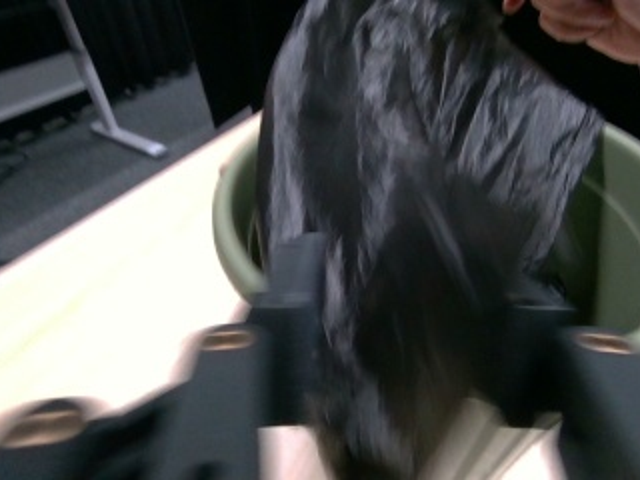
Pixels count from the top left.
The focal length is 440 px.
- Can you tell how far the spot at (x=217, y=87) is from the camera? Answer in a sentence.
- The distance between the camera and the spot at (x=217, y=87) comes out to 1.660 m.
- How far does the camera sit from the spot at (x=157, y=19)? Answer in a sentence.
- The spot at (x=157, y=19) appears at a camera distance of 2.391 m.
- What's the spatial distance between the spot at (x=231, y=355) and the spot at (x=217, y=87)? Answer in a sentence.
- A string stretched from the spot at (x=231, y=355) to the spot at (x=217, y=87) would measure 1.742 m.
